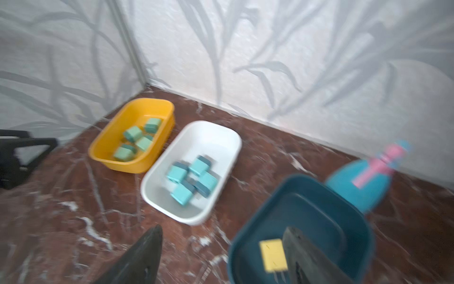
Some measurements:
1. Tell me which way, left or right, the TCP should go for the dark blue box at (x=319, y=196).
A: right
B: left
A
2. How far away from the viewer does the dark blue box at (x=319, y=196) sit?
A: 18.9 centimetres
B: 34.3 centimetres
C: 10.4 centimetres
B
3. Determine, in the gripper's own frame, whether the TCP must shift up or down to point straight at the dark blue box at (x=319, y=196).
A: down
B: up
A
